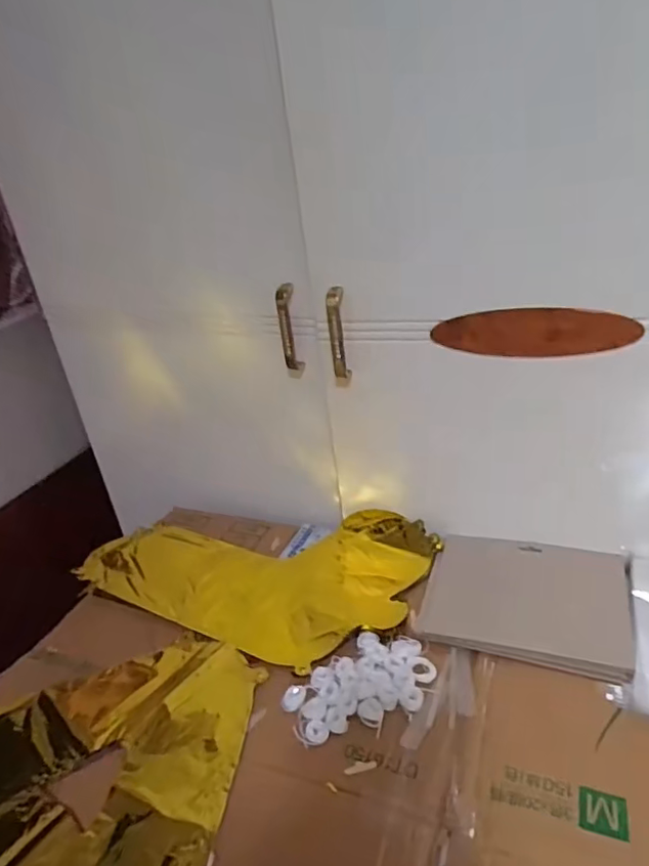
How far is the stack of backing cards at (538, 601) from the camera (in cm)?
62.8
